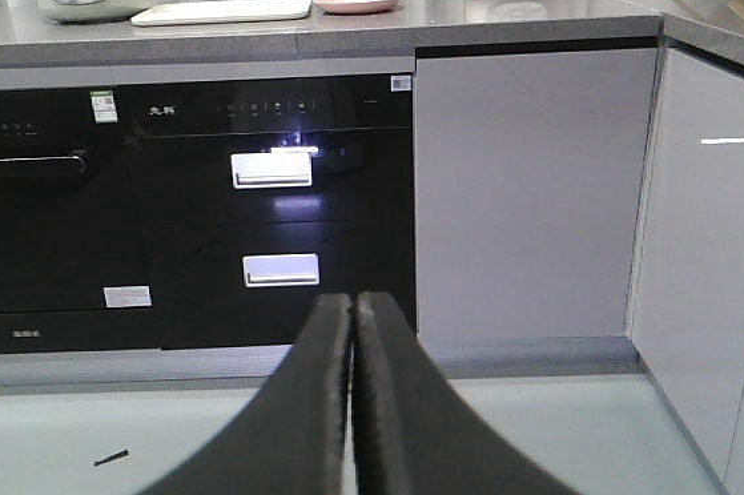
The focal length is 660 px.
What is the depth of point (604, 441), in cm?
133.7
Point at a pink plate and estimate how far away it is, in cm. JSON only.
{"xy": [365, 1], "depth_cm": 138.5}
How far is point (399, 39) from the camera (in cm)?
123.8
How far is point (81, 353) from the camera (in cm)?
153.9
